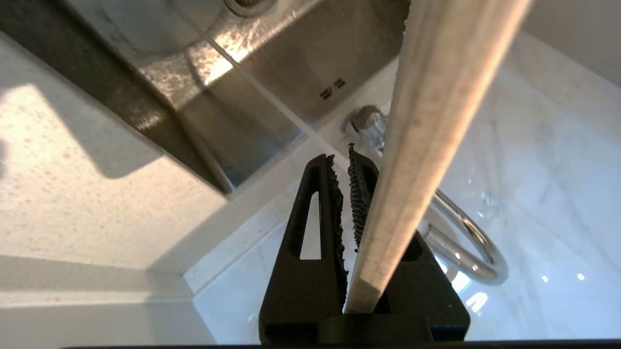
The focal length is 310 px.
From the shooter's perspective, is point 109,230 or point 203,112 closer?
point 109,230

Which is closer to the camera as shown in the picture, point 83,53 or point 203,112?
point 83,53

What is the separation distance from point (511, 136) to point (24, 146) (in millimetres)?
669

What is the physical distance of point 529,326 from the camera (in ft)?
1.518

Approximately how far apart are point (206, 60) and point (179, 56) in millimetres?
49

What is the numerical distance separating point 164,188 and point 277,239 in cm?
24.9

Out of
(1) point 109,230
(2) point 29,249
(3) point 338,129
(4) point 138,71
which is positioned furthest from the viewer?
(3) point 338,129

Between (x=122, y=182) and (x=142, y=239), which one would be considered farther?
(x=142, y=239)

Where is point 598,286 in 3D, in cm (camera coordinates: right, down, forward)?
(43.6, 16.9, 47.0)

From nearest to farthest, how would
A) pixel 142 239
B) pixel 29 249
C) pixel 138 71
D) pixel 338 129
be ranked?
pixel 29 249 → pixel 142 239 → pixel 138 71 → pixel 338 129

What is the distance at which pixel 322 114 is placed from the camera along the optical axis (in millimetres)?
532

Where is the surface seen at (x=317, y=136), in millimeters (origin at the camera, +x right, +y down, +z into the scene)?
(9, -65, 522)

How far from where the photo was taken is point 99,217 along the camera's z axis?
0.322 metres

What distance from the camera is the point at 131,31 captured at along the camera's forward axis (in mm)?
417

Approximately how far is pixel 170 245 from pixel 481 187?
1.687 ft

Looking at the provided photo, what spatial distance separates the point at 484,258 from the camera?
414mm

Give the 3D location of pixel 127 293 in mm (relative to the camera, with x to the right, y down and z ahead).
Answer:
(-232, 149, 392)

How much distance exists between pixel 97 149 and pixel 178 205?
0.146 metres

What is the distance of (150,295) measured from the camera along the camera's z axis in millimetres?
432

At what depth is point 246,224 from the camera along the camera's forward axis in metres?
0.563

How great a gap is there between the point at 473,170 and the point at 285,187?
0.336 meters

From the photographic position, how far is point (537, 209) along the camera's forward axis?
519mm

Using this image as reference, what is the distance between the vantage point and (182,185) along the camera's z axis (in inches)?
14.91
